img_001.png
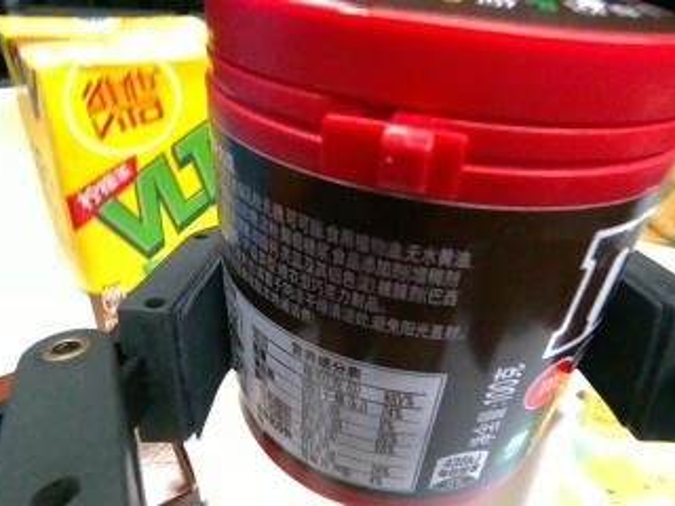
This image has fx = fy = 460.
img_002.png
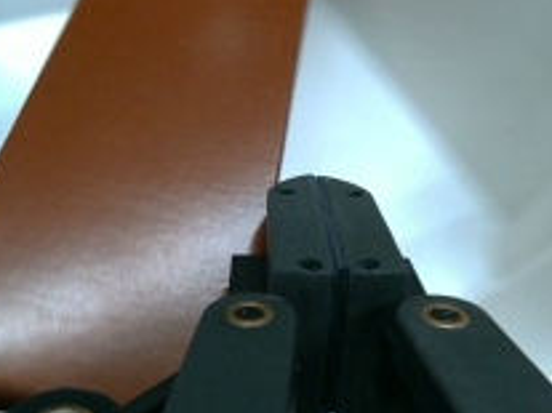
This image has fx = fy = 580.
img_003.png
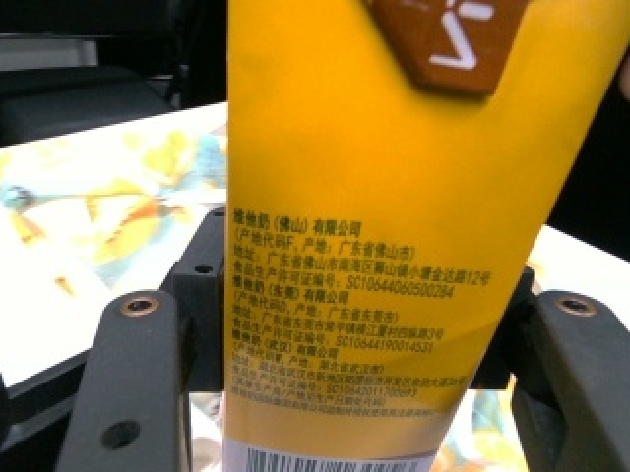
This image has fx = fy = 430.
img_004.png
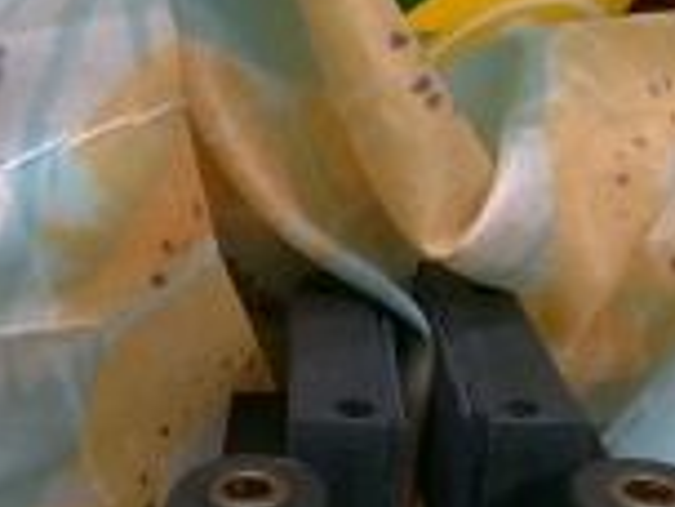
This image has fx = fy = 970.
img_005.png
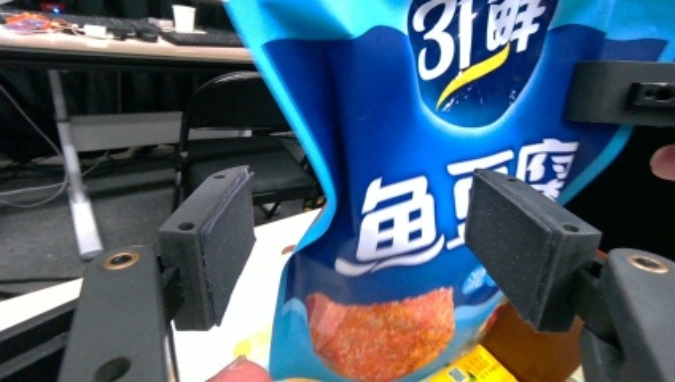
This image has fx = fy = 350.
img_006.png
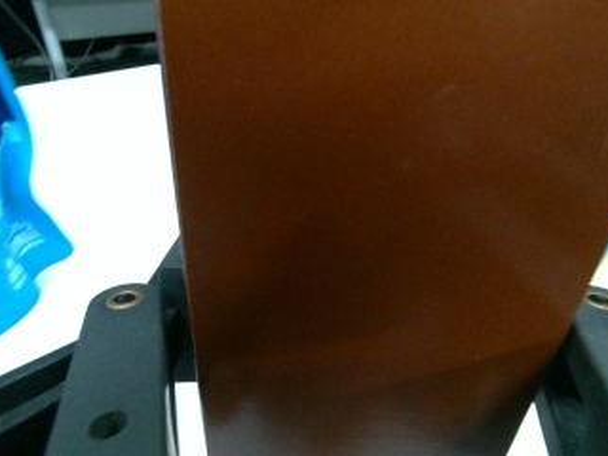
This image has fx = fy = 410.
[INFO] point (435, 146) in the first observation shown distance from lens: 0.043 metres
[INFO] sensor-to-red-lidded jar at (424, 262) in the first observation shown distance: 0.051 metres
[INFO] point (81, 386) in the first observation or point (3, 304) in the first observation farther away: Point (3, 304) in the first observation
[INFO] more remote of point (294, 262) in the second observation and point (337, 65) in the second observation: Point (337, 65) in the second observation
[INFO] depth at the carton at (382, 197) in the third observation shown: 0.058 metres
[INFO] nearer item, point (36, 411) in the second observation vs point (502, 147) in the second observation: Point (36, 411) in the second observation
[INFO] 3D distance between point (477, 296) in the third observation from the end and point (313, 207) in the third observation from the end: 0.020 metres
